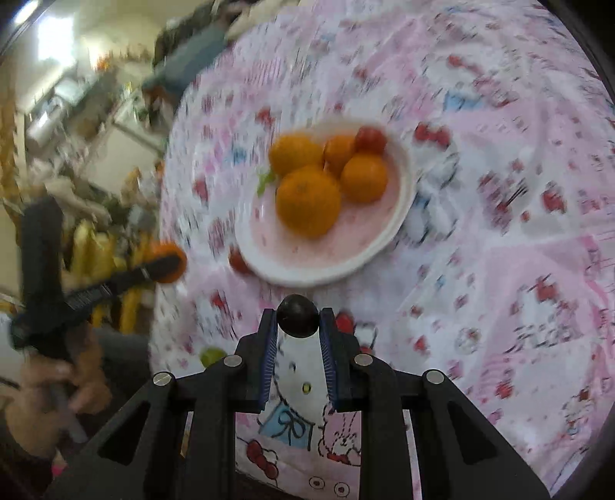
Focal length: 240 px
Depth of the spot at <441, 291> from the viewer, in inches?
5.8 inches
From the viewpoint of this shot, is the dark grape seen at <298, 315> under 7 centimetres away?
no
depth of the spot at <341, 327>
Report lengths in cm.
18.9 centimetres
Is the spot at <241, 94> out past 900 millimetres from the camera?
no
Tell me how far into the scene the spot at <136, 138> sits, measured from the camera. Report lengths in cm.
189.9 centimetres
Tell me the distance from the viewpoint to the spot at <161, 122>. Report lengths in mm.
669 millimetres
